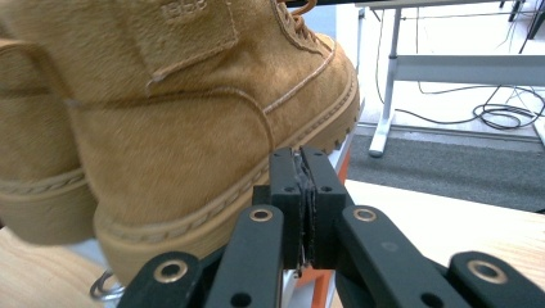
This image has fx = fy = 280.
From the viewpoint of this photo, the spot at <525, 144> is 1.35 m away.
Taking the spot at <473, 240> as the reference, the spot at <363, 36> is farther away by 1.82 m.
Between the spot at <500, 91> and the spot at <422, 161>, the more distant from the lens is the spot at <500, 91>.
